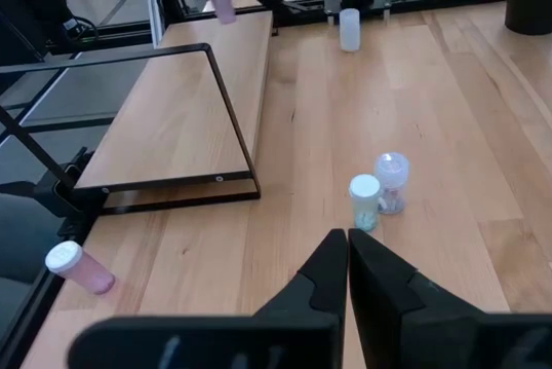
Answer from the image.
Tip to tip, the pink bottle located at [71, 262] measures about 6.6 centimetres.
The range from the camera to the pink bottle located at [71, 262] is 28.4 centimetres.
